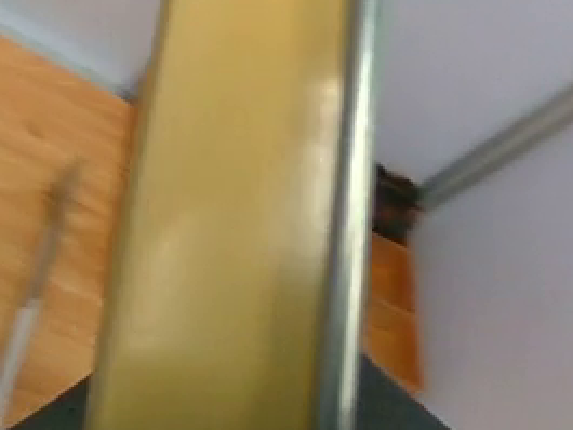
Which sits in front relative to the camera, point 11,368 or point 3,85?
Point 11,368.

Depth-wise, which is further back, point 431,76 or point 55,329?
Point 431,76.

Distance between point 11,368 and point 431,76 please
50.4 centimeters.

